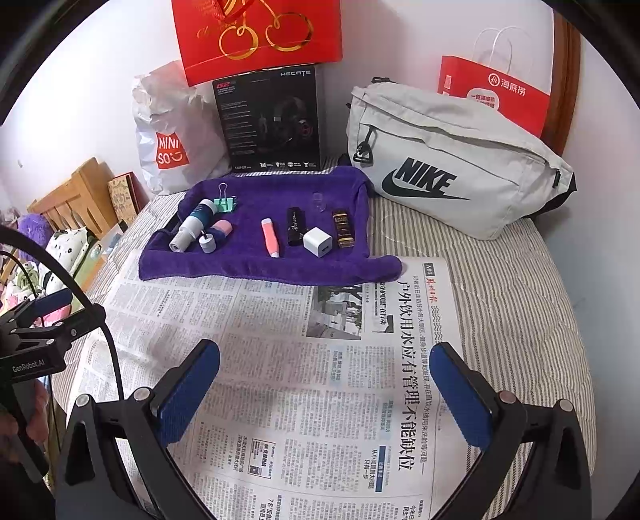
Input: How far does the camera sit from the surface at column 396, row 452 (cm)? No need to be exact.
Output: I'd say 18 cm.
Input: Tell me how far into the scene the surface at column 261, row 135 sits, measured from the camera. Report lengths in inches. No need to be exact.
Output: I'd say 17 in.
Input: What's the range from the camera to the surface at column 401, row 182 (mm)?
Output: About 362 mm from the camera.
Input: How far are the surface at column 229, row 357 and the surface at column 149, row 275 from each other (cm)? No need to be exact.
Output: Just about 22 cm.
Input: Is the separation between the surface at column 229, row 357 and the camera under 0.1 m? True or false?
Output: false
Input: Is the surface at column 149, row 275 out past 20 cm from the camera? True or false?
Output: true
